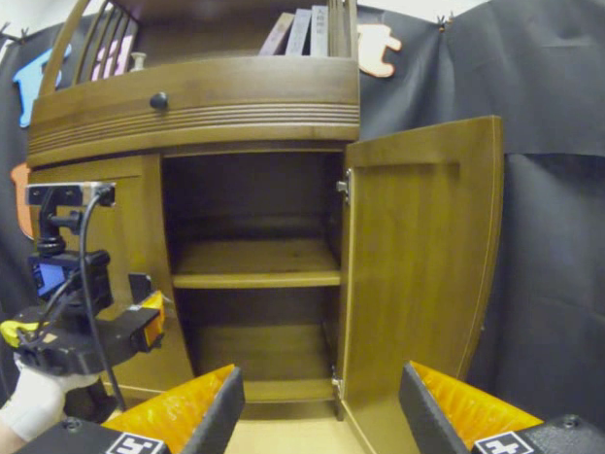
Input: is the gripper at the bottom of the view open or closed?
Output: it's open, with a clear gap between its two orange-padded fingers.
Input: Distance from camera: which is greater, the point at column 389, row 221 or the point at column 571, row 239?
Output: the point at column 571, row 239
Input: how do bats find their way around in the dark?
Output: many bats use echolocation, making high-pitched sounds and listening for the echoes.
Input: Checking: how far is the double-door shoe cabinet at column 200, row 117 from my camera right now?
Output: ~39.9 centimeters
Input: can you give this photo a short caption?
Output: a wooden cabinet stands against a dark backdrop with its right door swung open, while another gripper is held at the left.
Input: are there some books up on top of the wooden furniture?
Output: yes, a few up top
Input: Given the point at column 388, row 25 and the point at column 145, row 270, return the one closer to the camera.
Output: the point at column 145, row 270
